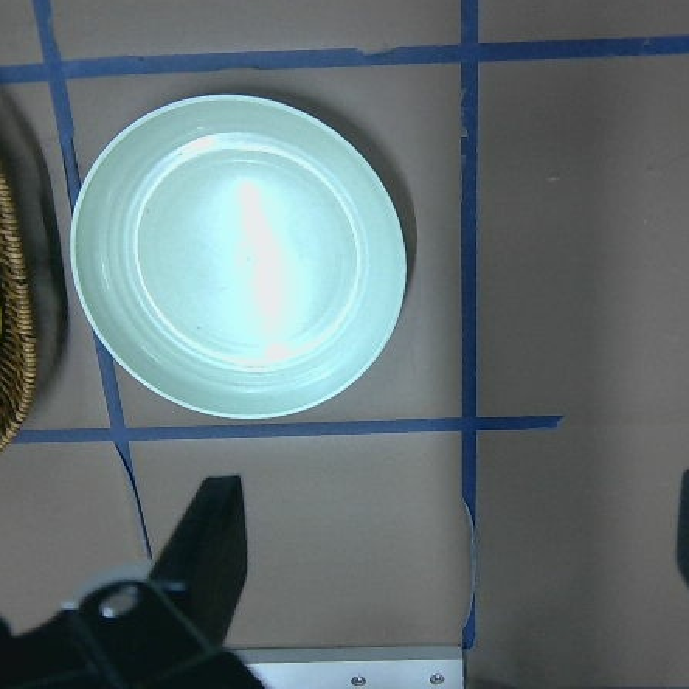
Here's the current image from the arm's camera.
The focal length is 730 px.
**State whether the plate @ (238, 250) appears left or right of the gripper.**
Left.

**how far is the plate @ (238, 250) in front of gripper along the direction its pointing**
29.2 cm.

